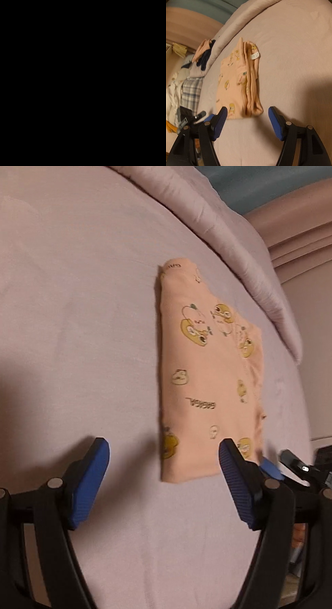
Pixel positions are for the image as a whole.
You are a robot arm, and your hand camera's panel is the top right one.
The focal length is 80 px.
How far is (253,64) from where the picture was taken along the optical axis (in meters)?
0.172

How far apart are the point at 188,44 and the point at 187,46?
0.048m

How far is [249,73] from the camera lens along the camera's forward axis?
0.150m

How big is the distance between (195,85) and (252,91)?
2.330ft

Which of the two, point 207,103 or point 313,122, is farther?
point 207,103

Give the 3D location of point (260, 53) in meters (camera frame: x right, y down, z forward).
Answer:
(0.028, -0.074, 0.185)

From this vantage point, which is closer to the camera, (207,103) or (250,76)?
(250,76)

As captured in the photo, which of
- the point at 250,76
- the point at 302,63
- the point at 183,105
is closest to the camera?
the point at 302,63

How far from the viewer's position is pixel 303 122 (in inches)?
3.02

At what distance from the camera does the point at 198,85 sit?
645 millimetres

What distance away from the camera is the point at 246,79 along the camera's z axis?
14.7 centimetres

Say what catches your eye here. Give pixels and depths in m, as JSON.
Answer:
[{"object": "white care tag", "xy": [255, 55], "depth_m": 0.175}]

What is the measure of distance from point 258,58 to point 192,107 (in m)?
0.710

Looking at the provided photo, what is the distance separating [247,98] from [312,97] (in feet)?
0.344

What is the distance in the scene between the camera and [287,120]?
0.094m

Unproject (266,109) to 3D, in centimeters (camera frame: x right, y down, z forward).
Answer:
(2.9, 4.4, 12.5)

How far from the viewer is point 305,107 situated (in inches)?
3.27

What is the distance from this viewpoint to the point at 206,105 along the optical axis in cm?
36.8
